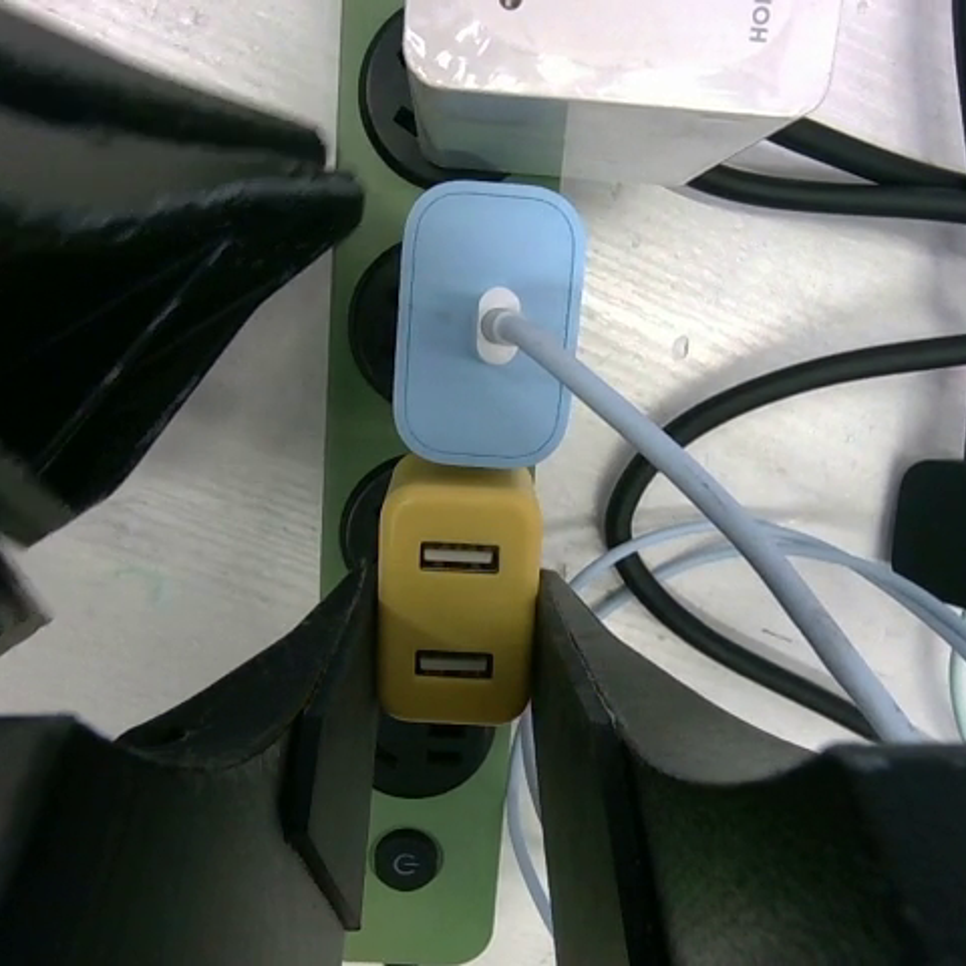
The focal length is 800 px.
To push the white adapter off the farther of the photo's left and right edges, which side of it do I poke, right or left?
Right
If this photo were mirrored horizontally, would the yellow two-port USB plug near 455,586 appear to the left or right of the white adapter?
Right
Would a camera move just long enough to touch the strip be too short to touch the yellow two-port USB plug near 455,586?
No
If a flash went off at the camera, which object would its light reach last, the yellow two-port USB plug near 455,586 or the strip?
The strip
